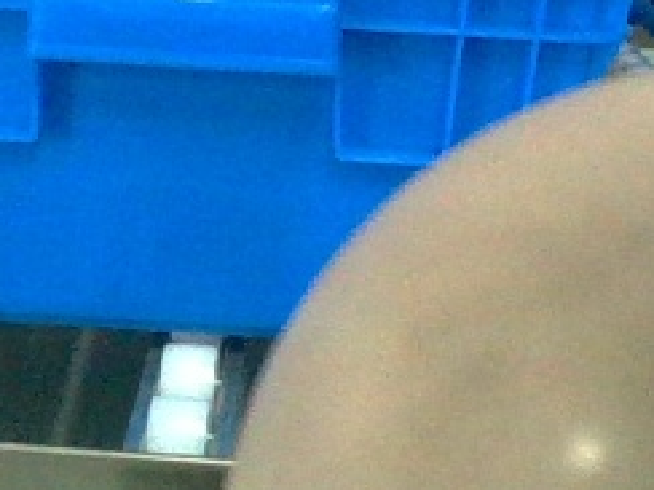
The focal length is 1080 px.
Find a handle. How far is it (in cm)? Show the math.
Location: (84, 20)
Edge pixels: (32, 18), (339, 34)
Span in pixels = sqrt((339 - 32)^2 + (34 - 18)^2) = 307 px
True span: about 10.2 cm
Distance from the camera = focal length * true span / span in pixels = 1080 * 10.2 / 307 = 35.9 cm
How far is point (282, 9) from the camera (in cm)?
34.7
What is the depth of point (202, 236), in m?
0.403
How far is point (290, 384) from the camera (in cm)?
8.1
